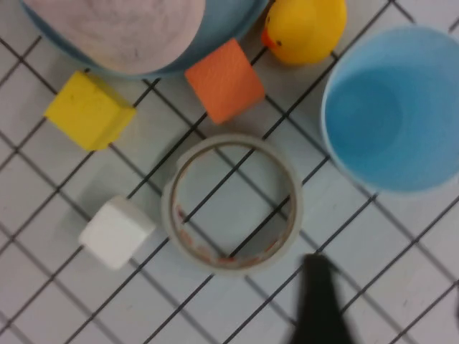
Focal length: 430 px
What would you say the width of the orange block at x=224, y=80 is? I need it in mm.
38
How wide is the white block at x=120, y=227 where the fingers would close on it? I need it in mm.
36
